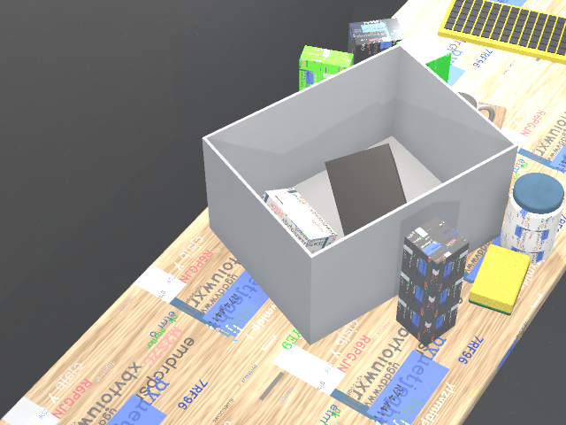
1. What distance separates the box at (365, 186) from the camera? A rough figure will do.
Its depth is about 6 feet.
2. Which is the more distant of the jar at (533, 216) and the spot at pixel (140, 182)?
I think the spot at pixel (140, 182).
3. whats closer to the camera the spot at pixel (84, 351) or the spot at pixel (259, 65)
It looks like the spot at pixel (84, 351) is nearer.
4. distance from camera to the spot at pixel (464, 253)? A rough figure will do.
Around 6 feet.
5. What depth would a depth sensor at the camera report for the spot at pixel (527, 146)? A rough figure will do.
The depth is 7 feet.
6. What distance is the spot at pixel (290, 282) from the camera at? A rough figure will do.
6 feet or so.
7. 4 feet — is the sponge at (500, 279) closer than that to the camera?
Nope
